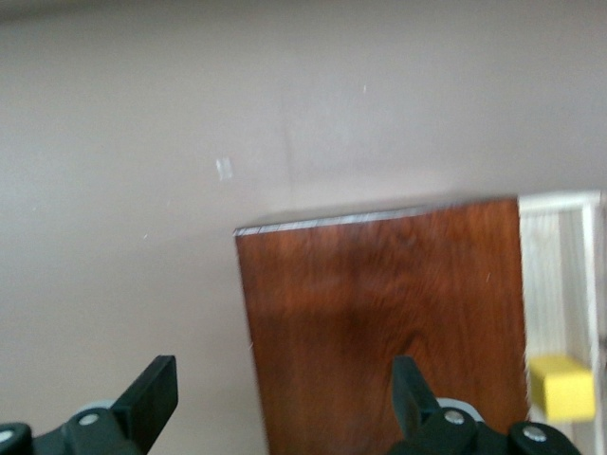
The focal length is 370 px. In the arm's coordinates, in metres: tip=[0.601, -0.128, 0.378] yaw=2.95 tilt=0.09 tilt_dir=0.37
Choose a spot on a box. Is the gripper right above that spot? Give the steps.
Box: pixel (379, 313)
Going straight down, the gripper lands at: (310, 272)
Offset right in the image ≈ 0.063 m
Offset up in the image ≈ -0.039 m
Image right, in the arm's axes = (cos(yaw), sin(yaw)) = (cos(2.95), sin(2.95)) = (-0.982, 0.190)
Image up, in the arm's axes = (-sin(yaw), cos(yaw)) = (-0.190, -0.982)
Move = offset right × image right + offset up × image up = 0.063 × (-0.982, 0.190) + (-0.039) × (-0.190, -0.982) = (-0.054, 0.050) m
Goal = tip + move = (0.601, -0.128) + (-0.054, 0.050) = (0.547, -0.078) m
Length of the move = √((-0.054)² + 0.050²) = 0.074 m
Lined up (within 0.02 m)? 0.074 ≥ 0.02, so no
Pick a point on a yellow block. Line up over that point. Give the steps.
Yellow block: pixel (561, 387)
Going straight down, the gripper lands at: (310, 272)
Offset right in the image ≈ 0.258 m
Offset up in the image ≈ -0.135 m
Image right, in the arm's axes = (cos(yaw), sin(yaw)) = (cos(2.95), sin(2.95)) = (-0.982, 0.190)
Image up, in the arm's axes = (-sin(yaw), cos(yaw)) = (-0.190, -0.982)
Move = offset right × image right + offset up × image up = 0.258 × (-0.982, 0.190) + (-0.135) × (-0.190, -0.982) = (-0.228, 0.182) m
Goal = tip + move = (0.601, -0.128) + (-0.228, 0.182) = (0.373, 0.054) m
Length of the move = √((-0.228)² + 0.182²) = 0.292 m
Lined up to begin with (within 0.02 m)? 0.292 ≥ 0.02, so no
